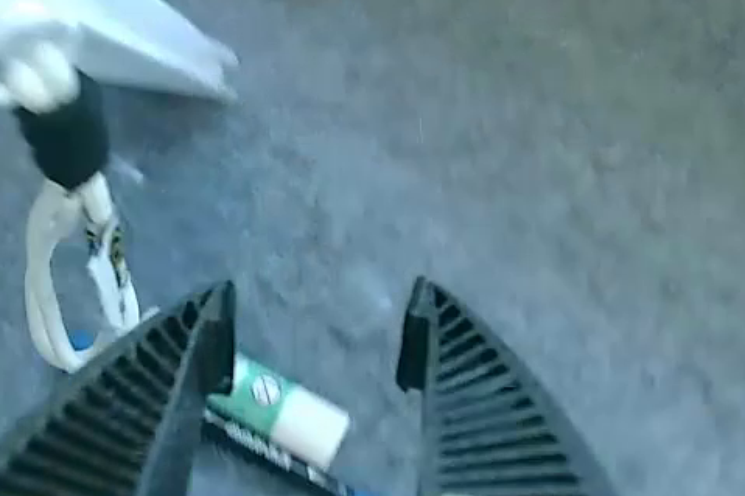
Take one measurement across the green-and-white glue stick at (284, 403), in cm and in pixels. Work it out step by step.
True size: about 1.9 cm
Edge pixels: (266, 435), (296, 384)
Apparent size = sqrt((296 - 266)^2 + (435 - 384)^2) = 59 px
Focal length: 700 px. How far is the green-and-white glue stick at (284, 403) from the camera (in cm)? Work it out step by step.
Depth = focal length * true size / apparent size = 700 * 1.9 / 59 = 22.5 cm
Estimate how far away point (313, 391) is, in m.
0.256
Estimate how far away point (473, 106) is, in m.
0.332
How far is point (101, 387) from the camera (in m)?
0.099
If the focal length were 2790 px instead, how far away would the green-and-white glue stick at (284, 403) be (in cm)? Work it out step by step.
Depth = focal length * true size / apparent size = 2790 * 1.9 / 59 = 89.8 cm
